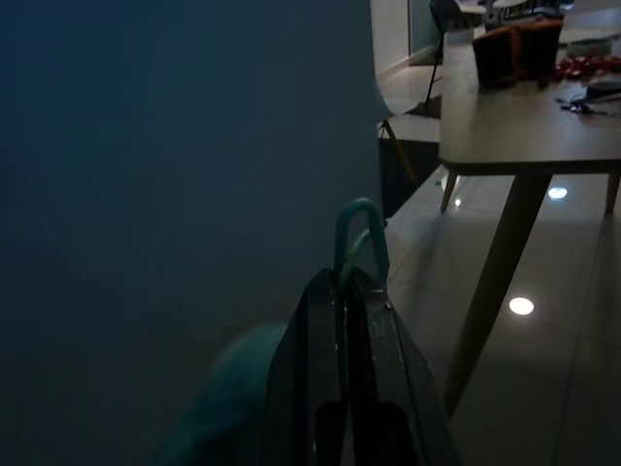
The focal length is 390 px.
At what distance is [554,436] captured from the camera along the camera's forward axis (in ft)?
2.781

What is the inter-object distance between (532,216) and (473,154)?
0.558ft

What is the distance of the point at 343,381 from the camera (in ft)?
0.229

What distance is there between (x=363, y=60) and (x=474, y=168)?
0.579 feet

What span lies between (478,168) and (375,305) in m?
0.415

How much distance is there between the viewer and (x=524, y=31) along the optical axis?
28.15 inches

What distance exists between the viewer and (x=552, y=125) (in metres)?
0.505

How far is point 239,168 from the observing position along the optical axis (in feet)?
0.994

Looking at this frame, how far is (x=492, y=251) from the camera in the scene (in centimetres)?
62.7

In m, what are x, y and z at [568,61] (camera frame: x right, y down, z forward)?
(0.497, -0.338, 0.749)

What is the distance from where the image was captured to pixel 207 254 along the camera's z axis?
0.966ft

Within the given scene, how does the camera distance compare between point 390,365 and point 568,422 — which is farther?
point 568,422

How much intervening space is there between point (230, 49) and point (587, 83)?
2.110 ft

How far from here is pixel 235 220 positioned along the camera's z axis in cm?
31.1

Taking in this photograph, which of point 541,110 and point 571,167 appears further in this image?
point 541,110

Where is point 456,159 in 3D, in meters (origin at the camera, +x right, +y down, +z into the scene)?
(0.172, -0.090, 0.462)

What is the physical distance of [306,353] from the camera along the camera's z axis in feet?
0.238

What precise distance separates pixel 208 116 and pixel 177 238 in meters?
0.088

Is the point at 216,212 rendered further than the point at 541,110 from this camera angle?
No

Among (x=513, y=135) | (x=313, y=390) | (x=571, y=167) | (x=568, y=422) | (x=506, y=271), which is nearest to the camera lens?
(x=313, y=390)

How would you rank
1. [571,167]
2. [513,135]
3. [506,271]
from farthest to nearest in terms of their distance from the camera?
[506,271] → [513,135] → [571,167]

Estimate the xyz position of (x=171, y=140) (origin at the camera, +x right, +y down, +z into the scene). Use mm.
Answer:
(-91, -61, 250)
